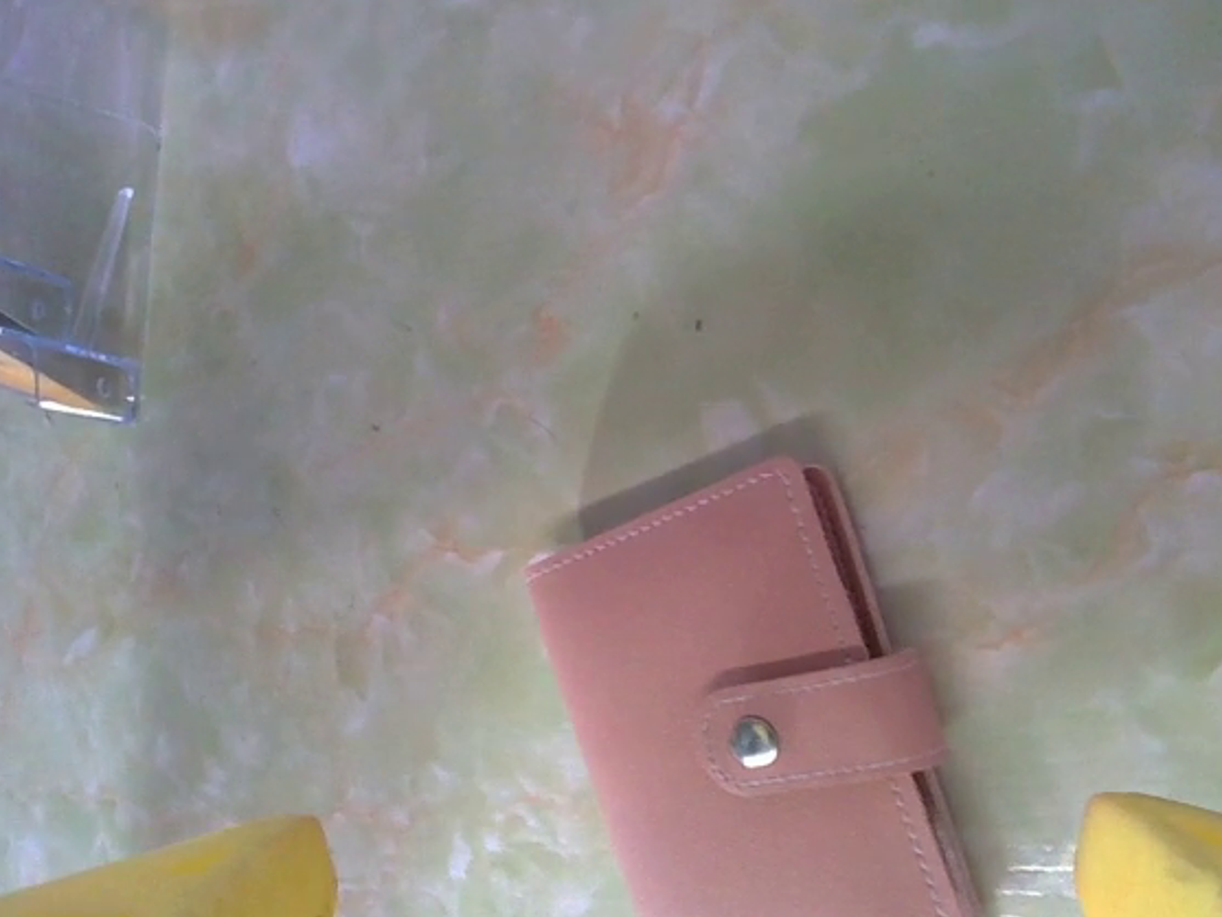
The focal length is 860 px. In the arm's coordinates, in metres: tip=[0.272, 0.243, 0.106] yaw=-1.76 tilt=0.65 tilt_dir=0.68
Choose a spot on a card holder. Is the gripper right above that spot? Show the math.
Card holder: at (760, 742)
Spot straight below the gripper: (903, 693)
Gap right in the image ≈ -0.026 m
Gap up in the image ≈ -0.011 m
Image right, in the arm's axes = (cos(yaw), sin(yaw)) = (cos(-1.76), sin(-1.76)) = (-0.188, -0.982)
Image up, in the arm's axes = (-sin(yaw), cos(yaw)) = (0.982, -0.188)
Move = gap right · image right + gap up · image up = -0.026 · (-0.188, -0.982) + (-0.011) · (0.982, -0.188) = (-0.006, 0.028) m
Target = tip + move = (0.272, 0.243) + (-0.006, 0.028) = (0.266, 0.271) m
Distance to move = √((-0.006)² + 0.028²) = 0.029 m
Lined up (within 0.02 m)? 0.029 ≥ 0.02, so no
